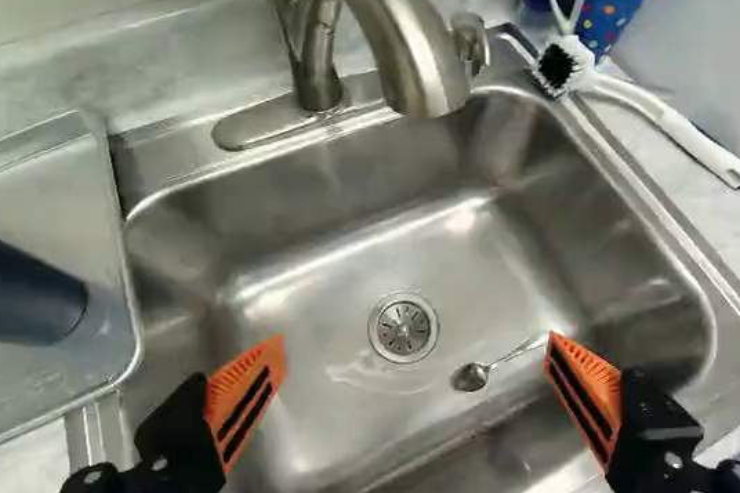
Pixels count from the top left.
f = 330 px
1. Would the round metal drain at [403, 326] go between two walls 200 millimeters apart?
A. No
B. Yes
B
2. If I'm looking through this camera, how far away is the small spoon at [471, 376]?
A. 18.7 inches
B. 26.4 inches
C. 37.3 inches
A
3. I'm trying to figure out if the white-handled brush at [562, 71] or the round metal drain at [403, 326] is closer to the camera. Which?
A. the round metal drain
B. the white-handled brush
B
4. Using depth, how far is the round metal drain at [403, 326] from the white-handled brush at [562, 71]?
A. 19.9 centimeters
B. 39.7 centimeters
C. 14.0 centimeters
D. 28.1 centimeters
B
